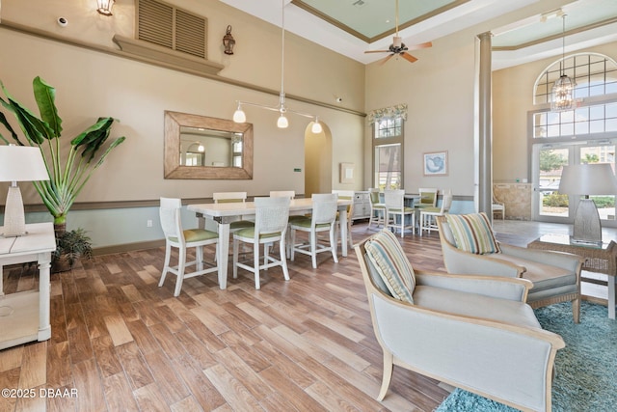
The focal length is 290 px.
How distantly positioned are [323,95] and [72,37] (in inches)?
188

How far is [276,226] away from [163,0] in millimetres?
4175

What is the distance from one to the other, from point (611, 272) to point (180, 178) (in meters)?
5.36

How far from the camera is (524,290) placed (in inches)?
64.0

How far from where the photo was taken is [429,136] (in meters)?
6.93

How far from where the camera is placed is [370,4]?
5477 millimetres

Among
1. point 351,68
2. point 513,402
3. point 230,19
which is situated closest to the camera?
point 513,402

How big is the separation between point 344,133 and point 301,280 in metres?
5.32

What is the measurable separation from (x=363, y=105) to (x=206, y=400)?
7993mm

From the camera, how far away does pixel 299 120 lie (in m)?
6.63

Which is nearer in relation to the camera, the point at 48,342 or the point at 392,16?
the point at 48,342

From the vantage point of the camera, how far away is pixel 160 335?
2.08 metres

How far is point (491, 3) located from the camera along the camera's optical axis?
5316mm

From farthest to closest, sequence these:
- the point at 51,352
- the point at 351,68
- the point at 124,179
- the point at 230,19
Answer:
the point at 351,68 → the point at 230,19 → the point at 124,179 → the point at 51,352

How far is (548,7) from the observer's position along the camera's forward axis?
5.13 metres

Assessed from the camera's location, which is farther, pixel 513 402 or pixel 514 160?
pixel 514 160

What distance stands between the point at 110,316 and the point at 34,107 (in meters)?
3.28

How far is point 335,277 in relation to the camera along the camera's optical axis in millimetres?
3391

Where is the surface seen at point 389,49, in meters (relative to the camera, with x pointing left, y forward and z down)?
(-1.30, 4.66, -2.49)

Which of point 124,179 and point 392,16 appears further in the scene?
point 392,16

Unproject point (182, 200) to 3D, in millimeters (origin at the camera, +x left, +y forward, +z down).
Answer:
(2161, 5012, -99)

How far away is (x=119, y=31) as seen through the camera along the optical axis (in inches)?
168

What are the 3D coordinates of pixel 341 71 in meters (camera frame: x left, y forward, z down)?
(-0.85, 7.50, -3.44)
